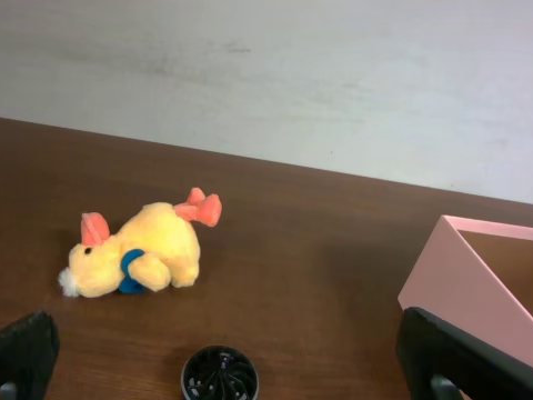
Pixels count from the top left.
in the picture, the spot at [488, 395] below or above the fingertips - Below
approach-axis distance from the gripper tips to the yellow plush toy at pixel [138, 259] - 7.0 inches
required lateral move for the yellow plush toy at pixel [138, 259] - Left
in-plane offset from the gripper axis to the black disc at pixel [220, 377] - 0.2 inches to the left and 5.4 inches down
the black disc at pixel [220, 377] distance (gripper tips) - 6.5 inches
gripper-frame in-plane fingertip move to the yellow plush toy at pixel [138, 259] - 3.0 inches to the left and 4.1 inches down
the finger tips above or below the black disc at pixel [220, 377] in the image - Above
